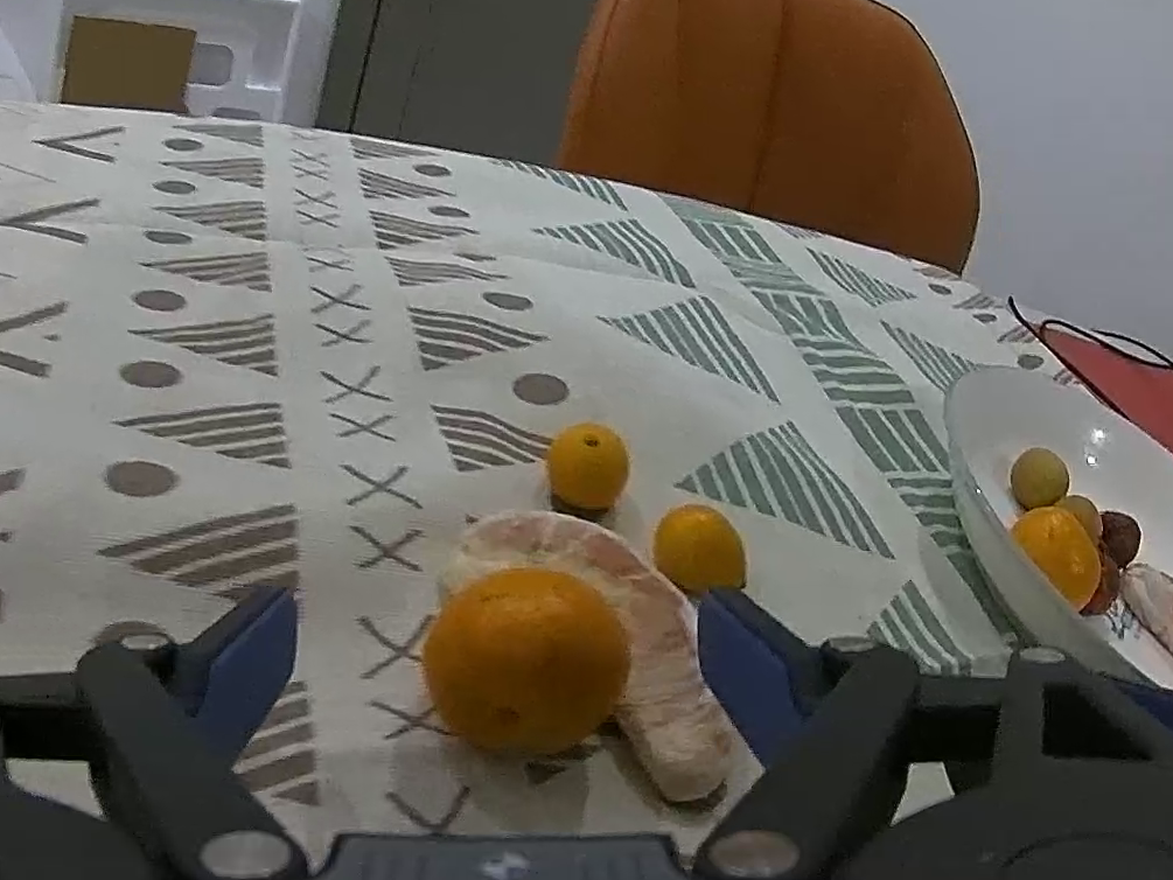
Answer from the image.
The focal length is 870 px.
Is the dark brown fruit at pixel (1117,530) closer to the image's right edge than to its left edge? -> yes
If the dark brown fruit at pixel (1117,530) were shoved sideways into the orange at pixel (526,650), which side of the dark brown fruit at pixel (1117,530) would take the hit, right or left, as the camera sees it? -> left
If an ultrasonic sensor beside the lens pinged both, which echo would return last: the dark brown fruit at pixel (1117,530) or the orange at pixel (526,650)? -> the dark brown fruit
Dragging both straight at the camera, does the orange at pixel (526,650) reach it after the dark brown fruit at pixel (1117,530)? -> no
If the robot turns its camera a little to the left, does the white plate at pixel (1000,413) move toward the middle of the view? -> no
